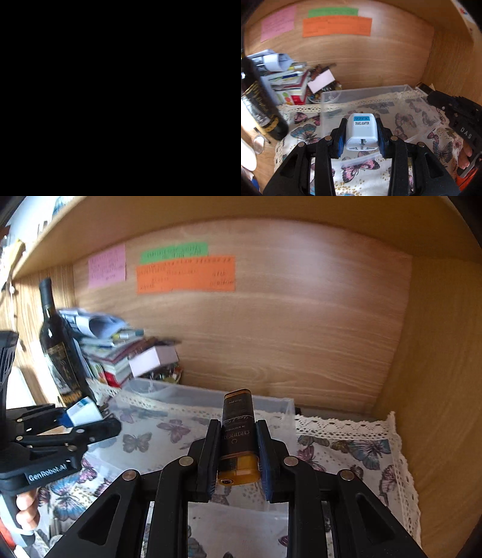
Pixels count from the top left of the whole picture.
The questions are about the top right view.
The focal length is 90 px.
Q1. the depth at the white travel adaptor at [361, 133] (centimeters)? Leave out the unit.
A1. 8.0

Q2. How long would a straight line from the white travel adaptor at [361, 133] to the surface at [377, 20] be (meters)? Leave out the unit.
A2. 0.304

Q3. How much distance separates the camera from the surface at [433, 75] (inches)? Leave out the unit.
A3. 13.1

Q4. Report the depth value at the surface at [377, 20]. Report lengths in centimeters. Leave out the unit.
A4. 21.0

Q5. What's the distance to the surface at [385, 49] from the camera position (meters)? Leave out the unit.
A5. 0.286

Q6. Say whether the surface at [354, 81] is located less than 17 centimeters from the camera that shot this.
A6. no

